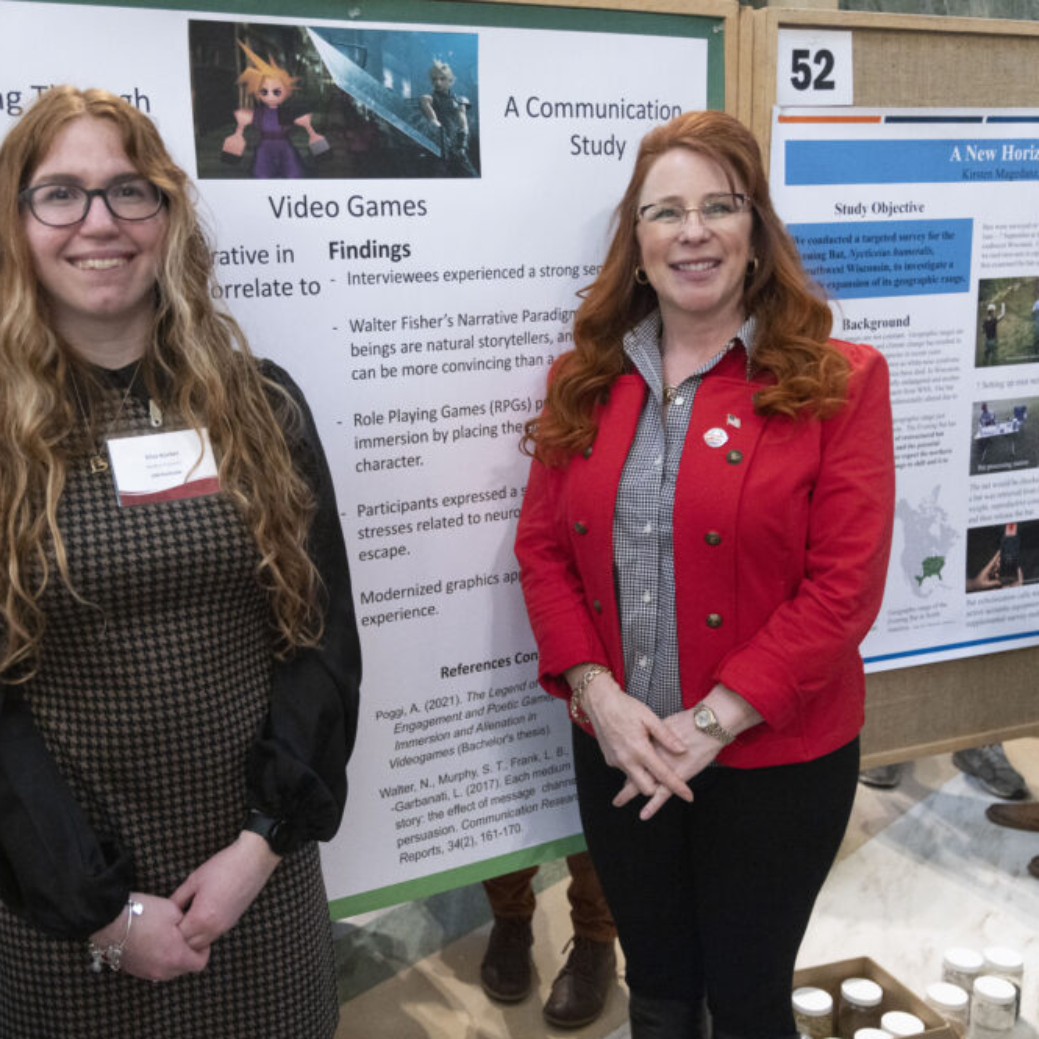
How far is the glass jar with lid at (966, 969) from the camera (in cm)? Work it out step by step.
Endpoints: (965, 947), (965, 992)
Real size ≈ 10.4 cm
Apparent size = 992 - 947 = 45 px
Focal length ≈ 1120 px
Distance from the camera = focal length × real size / apparent size = 1120 × 10.4 / 45 = 258.8 cm
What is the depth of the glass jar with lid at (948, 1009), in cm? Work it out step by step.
Endpoints: (927, 987), (968, 1024)
Real size ≈ 12.1 cm
Apparent size = √((968 - 927)² + (1024 - 987)²) = 55 px
Distance from the camera = focal length × real size / apparent size = 1120 × 12.1 / 55 = 246.4 cm
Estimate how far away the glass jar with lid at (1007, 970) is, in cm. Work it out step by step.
Endpoints: (1011, 948), (1015, 1017)
Real size ≈ 16.1 cm
Apparent size = √((1015 - 1011)² + (1017 - 948)²) = 69 px
Distance from the camera = focal length × real size / apparent size = 1120 × 16.1 / 69 = 261.3 cm
